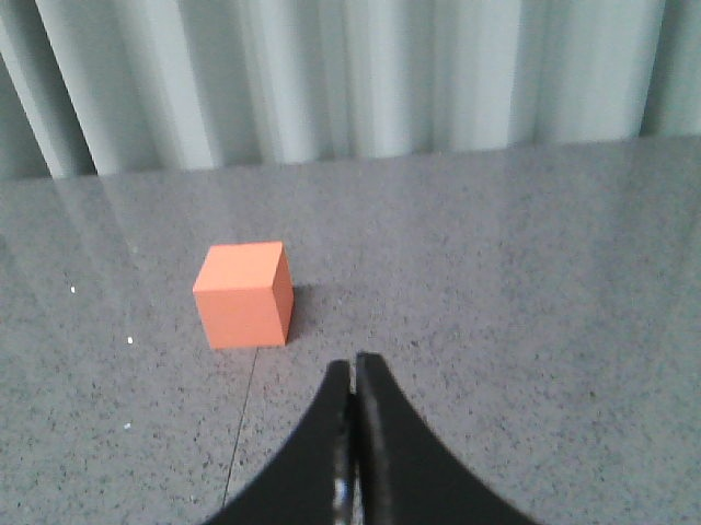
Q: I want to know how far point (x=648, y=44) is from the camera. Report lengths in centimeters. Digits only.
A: 65.1
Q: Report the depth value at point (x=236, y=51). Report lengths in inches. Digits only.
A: 26.8
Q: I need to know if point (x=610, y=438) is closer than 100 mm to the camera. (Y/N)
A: N
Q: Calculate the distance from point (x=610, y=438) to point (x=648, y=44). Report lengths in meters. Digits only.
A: 0.519
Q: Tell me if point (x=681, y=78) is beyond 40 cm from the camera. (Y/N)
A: Y
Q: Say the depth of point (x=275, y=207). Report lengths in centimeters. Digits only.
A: 62.3
